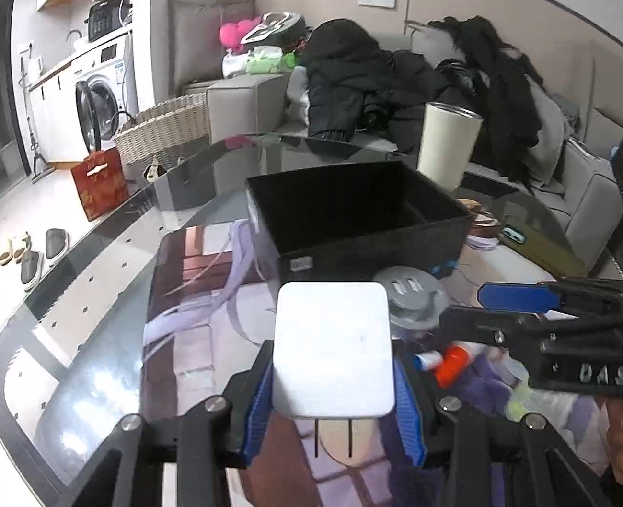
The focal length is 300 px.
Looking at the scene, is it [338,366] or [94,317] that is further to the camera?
[94,317]

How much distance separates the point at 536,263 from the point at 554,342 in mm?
279

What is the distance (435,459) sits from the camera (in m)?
0.060

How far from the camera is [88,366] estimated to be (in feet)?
0.617

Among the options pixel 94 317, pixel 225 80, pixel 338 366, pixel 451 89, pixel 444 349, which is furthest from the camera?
pixel 225 80

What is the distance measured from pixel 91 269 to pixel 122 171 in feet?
3.931

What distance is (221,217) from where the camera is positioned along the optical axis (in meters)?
0.357

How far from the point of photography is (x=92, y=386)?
0.174 meters

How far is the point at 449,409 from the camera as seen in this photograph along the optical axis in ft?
0.229

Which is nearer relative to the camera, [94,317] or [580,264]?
[94,317]

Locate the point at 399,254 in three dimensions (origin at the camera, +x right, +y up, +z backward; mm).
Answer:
(68, 0, -221)

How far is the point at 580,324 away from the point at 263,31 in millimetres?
1446

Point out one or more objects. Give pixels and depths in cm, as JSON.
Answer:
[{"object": "counter", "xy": [96, 288], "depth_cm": 26.2}, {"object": "orange-capped tube", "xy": [451, 364], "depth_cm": 18.2}, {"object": "black box", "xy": [355, 220], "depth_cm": 33.3}, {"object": "white plug adapter", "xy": [333, 348], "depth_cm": 10.6}]

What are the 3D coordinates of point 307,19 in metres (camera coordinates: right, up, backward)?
(-0.048, 1.200, -1.160)

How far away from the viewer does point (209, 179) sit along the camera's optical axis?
18.06 inches

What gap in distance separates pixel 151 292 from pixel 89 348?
0.085m

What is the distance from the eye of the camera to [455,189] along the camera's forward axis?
0.424 m

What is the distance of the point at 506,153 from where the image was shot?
2.268 feet
